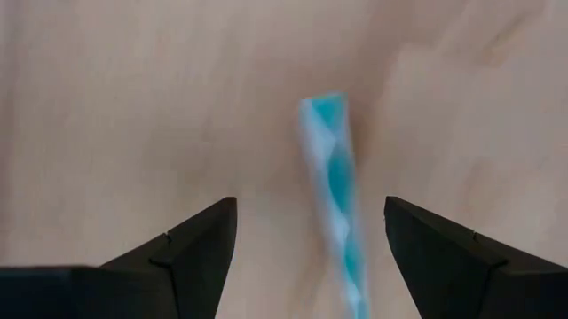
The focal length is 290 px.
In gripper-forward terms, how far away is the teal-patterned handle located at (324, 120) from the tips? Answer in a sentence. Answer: The fingertips would come level with the teal-patterned handle located at (324, 120) after a forward move of 13 mm.
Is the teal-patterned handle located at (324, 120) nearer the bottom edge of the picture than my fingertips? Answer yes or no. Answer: No.
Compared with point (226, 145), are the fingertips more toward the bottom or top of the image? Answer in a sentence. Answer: The fingertips are nearer the bottom of the image than point (226, 145).
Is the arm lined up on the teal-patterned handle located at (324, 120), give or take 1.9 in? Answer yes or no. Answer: yes
